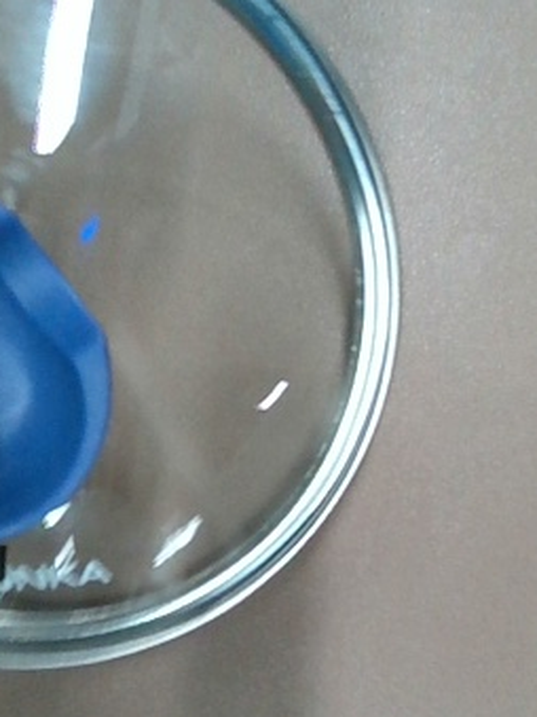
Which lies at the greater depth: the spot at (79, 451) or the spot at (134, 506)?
The spot at (134, 506).

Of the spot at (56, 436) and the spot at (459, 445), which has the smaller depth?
The closer one is the spot at (56, 436).

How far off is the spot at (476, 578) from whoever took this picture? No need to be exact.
Somewhere near 20 centimeters.

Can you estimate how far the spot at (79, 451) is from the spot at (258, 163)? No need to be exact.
Around 11 centimeters, point to point.

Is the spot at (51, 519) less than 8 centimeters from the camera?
No

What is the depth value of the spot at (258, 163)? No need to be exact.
About 21 centimeters from the camera.

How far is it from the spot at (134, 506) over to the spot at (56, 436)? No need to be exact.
That's roughly 8 centimeters.

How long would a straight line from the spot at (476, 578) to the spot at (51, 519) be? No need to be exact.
My estimate is 11 centimeters.

